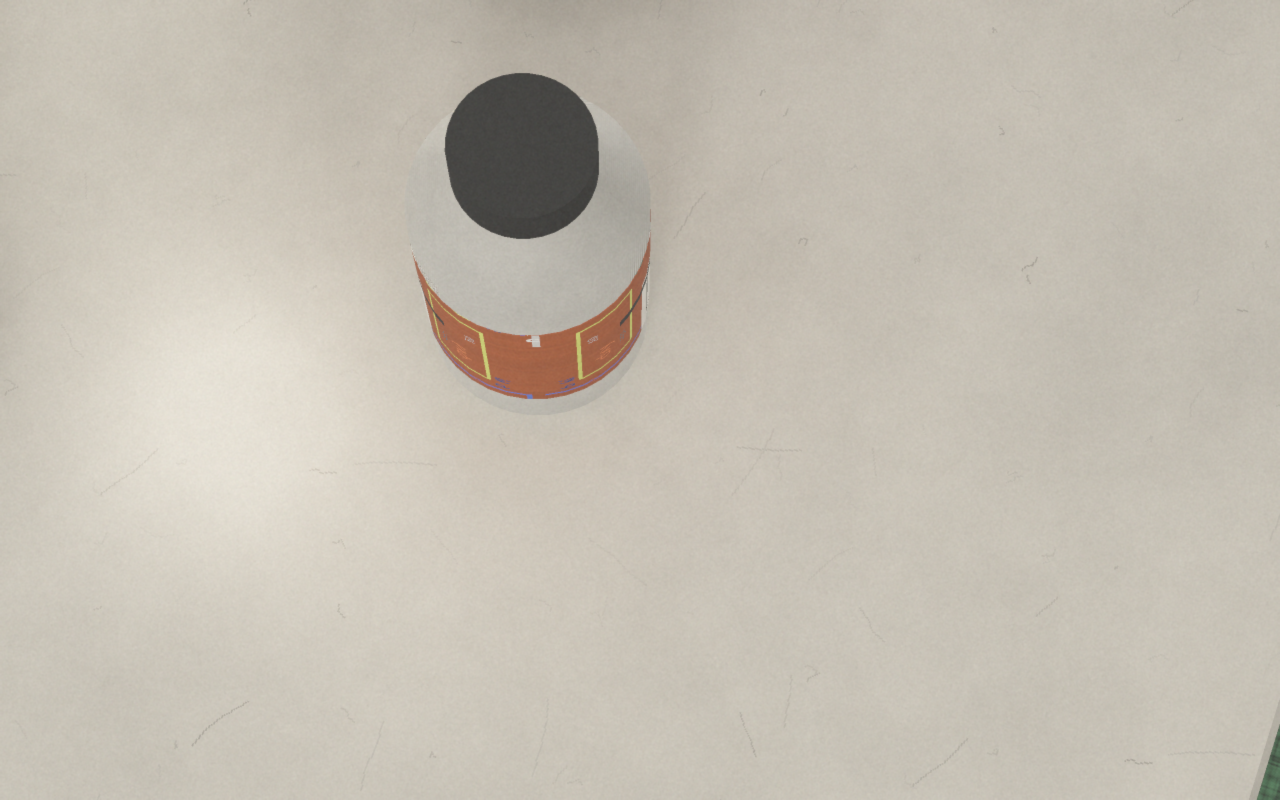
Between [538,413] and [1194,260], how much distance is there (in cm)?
15.8

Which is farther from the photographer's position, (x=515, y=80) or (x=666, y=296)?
(x=666, y=296)

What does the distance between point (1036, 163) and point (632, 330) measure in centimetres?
11.1

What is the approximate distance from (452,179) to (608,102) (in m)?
0.130

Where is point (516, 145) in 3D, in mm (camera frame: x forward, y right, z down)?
(555, -24, -50)

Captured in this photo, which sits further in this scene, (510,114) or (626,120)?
(626,120)

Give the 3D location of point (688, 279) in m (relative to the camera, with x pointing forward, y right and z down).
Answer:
(0.666, 0.011, -0.028)

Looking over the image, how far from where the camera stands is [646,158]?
2.210ft

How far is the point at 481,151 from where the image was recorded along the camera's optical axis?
0.554 m

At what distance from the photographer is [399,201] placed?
0.671m

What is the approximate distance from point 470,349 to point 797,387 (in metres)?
0.085

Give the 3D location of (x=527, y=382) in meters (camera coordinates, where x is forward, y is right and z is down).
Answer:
(0.629, -0.025, -0.004)

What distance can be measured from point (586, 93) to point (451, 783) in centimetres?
16.6

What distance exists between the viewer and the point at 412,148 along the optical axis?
674 mm

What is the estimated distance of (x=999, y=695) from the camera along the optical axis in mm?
642

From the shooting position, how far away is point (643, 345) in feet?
2.172

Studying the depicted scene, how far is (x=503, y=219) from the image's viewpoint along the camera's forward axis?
553mm

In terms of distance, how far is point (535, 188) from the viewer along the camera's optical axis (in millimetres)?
552

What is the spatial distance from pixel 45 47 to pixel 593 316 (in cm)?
17.2

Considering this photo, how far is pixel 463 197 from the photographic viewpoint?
555mm

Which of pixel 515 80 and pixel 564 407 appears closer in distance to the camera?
pixel 515 80
